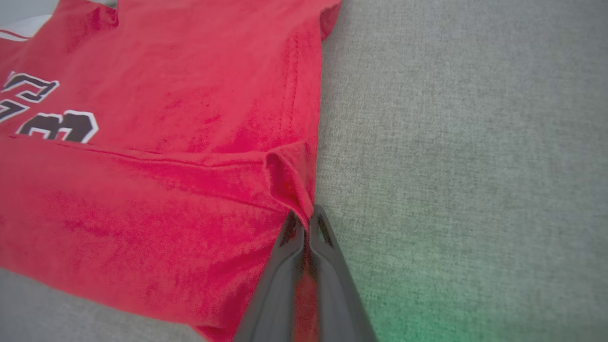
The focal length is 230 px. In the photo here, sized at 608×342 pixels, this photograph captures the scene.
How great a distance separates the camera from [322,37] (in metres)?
0.15

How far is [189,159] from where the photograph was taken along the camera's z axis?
117 mm

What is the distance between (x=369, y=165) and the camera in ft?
0.37

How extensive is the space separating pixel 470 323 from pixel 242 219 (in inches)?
3.79

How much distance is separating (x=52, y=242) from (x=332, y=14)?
0.21 metres

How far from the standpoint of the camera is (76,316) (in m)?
0.11

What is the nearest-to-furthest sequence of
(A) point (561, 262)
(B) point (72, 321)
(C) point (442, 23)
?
1. (A) point (561, 262)
2. (B) point (72, 321)
3. (C) point (442, 23)

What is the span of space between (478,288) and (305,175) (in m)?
0.08

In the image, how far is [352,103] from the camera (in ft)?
0.42

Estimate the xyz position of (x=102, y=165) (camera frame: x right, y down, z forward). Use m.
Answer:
(-0.110, -0.003, 0.126)

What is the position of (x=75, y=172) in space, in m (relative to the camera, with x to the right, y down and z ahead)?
(-0.125, 0.001, 0.125)

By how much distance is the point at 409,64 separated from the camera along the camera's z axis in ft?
0.44

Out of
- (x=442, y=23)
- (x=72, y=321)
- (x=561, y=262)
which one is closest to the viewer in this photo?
(x=561, y=262)

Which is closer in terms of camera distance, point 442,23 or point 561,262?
point 561,262

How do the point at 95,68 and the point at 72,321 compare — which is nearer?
the point at 72,321

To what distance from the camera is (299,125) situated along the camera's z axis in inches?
4.49

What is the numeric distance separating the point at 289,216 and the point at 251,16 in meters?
0.14

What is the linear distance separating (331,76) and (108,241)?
0.14 m

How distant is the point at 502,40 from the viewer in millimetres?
129

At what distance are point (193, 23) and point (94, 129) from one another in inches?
3.84

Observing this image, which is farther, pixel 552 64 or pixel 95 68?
pixel 95 68

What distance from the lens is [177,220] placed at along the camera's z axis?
0.354 feet

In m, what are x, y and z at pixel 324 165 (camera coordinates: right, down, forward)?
(0.011, -0.002, 0.117)
